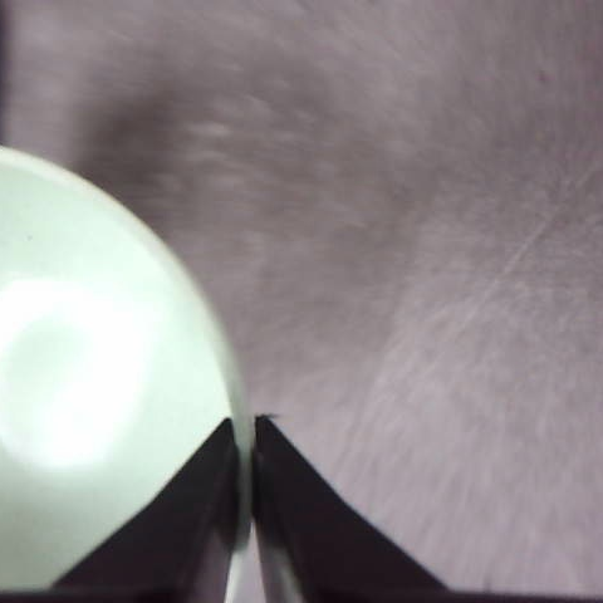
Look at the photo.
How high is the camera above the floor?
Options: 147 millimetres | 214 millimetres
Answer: 214 millimetres
